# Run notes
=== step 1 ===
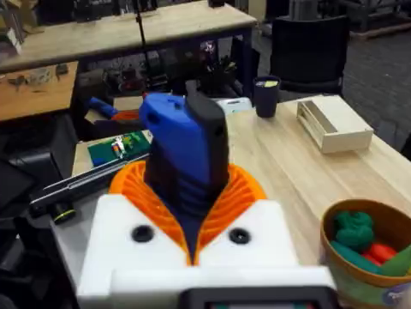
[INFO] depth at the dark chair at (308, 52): 2.04 m.
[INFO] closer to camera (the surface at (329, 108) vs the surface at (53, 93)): The surface at (329, 108).
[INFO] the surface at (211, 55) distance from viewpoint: 3.22 m.
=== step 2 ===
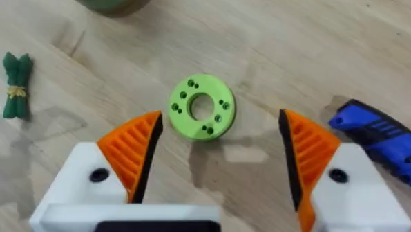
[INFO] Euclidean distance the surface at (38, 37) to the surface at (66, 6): 0.07 m.
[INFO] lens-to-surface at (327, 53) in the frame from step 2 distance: 0.33 m.
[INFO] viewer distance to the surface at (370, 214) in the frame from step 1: 0.52 m.
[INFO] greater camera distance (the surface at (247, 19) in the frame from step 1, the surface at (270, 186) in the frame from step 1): The surface at (247, 19) in the frame from step 1.
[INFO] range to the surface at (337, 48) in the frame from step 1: 1.95 m.
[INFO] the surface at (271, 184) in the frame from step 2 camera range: 0.33 m.
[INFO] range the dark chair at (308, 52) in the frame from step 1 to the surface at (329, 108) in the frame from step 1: 1.35 m.
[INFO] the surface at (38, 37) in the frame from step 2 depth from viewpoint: 0.42 m.
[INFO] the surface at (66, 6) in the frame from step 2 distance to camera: 0.41 m.
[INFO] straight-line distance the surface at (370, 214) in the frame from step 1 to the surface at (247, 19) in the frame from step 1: 2.32 m.
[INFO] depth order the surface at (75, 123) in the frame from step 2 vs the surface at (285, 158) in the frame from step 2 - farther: The surface at (75, 123) in the frame from step 2.
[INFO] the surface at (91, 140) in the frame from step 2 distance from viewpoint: 0.38 m.
